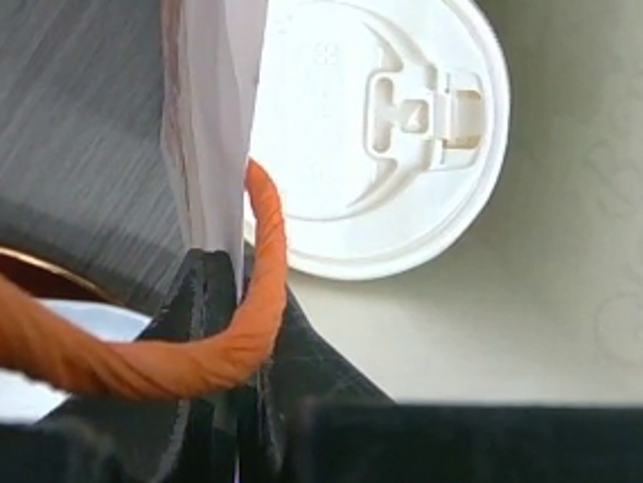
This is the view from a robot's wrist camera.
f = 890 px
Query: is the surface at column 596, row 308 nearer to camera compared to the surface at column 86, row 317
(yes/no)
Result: Yes
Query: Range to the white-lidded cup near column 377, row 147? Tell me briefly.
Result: It's roughly 23.6cm from the lens.
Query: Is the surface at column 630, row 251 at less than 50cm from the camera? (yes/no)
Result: Yes
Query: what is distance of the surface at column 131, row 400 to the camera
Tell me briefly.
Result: Depth: 8.5cm.
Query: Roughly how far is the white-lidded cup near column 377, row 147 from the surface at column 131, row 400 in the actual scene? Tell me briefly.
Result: Somewhere around 16.0cm.
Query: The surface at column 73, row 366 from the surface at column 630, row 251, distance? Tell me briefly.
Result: The distance is about 19.1cm.
